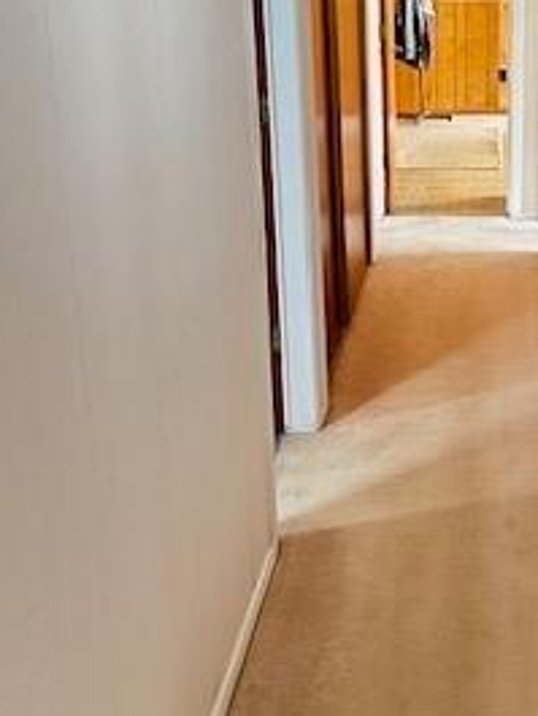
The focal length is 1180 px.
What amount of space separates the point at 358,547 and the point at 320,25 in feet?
6.51

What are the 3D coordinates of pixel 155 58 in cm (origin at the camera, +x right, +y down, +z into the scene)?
(-19, -51, 200)

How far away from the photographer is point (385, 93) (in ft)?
21.8

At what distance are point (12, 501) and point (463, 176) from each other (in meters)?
6.90

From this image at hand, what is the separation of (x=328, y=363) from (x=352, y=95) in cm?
143

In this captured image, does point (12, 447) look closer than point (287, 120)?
Yes

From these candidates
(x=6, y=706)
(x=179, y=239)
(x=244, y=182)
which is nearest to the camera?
(x=6, y=706)

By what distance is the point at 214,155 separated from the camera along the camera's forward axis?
2434mm

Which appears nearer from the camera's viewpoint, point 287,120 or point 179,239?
point 179,239

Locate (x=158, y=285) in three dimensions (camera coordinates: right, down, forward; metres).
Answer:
(-0.18, -0.13, 2.04)

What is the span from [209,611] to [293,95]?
69.2 inches

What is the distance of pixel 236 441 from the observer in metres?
2.67

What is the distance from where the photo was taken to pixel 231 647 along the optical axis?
8.54ft

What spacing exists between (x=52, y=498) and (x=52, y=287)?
0.27 metres

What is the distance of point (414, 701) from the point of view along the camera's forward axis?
2502 millimetres

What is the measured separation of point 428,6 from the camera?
8474 millimetres

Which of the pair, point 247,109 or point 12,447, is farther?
point 247,109

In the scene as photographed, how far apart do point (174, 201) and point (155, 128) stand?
0.54 ft

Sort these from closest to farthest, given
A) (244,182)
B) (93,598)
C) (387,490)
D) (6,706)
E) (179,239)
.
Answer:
(6,706)
(93,598)
(179,239)
(244,182)
(387,490)

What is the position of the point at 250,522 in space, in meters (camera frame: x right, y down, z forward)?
(-0.04, 0.39, 2.83)

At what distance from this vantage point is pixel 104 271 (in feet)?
5.77

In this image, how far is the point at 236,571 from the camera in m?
2.68

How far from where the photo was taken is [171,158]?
83.0 inches
